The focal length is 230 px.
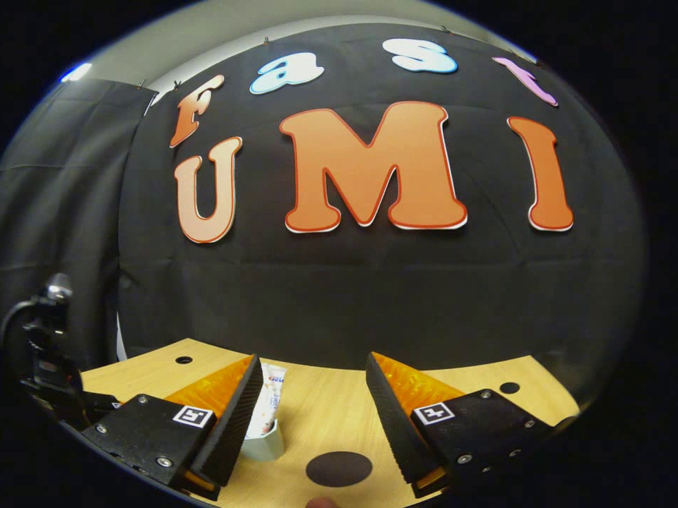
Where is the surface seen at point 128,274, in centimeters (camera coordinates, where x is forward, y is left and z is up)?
(53.9, 74.6, -7.6)

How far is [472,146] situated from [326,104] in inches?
12.86

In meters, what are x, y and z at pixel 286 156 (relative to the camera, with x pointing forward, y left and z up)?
(0.438, 0.107, 0.242)

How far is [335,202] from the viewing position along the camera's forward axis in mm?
426

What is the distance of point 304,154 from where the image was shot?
0.423m

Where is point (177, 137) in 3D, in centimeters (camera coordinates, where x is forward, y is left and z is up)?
(54.5, 55.3, 48.9)

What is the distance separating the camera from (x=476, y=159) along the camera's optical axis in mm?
339

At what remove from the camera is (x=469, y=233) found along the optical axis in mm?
366

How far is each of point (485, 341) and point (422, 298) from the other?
19.6 cm

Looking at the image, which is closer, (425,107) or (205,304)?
(425,107)

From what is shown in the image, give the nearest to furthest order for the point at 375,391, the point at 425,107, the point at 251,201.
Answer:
the point at 375,391 < the point at 425,107 < the point at 251,201

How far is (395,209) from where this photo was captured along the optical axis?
39.4cm

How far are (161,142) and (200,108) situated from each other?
223 millimetres

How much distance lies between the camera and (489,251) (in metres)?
0.358

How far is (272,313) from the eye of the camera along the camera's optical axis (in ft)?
1.634

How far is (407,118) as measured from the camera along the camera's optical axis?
36.1cm

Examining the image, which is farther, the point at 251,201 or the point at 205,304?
the point at 205,304

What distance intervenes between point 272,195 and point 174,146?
0.531 meters

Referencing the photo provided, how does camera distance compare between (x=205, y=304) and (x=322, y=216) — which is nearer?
(x=322, y=216)

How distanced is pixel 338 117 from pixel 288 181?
0.196m

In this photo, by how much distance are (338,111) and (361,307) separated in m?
0.474

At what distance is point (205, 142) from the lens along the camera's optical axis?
50.5 cm

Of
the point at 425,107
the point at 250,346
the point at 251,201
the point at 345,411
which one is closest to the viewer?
the point at 345,411
